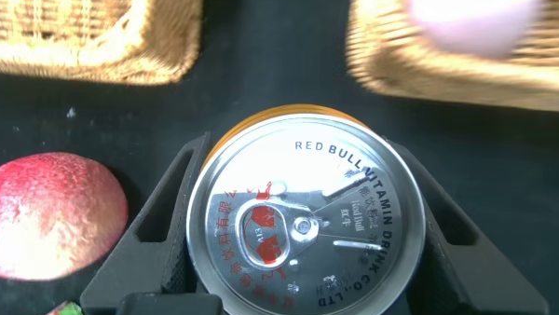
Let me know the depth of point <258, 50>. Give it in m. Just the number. 0.185
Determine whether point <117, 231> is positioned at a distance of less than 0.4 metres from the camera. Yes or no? yes
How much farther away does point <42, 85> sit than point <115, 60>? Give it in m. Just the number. 0.071
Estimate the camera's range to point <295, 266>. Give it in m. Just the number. 0.082
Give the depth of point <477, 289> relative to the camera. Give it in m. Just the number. 0.069
